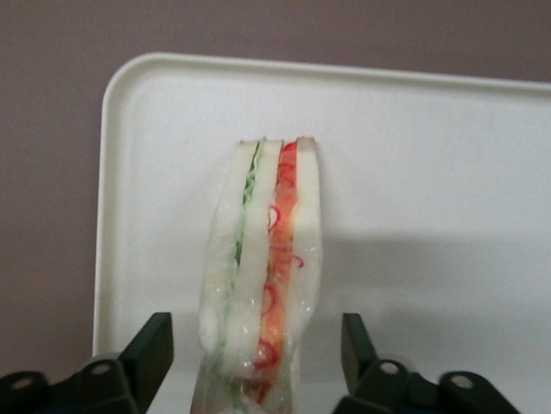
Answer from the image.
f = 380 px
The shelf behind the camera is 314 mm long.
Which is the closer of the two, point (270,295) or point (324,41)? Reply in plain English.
Point (270,295) is in front.

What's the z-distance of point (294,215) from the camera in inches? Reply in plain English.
About 7.2 in from the camera.

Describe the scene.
A sandwich in clear wrapping, with green and red-orange fillings, lies on a pale tray. The tray rests on a brownish surface, and two black gripper fingers reach in from the bottom of the view.

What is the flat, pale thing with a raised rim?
It is a cream-coloured tray.

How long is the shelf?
314 mm

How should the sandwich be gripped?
Gently, without squashing it.

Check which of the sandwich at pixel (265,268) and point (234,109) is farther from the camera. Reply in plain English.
Farther: point (234,109)

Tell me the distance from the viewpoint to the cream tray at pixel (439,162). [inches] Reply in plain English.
Depth: 8.9 in.

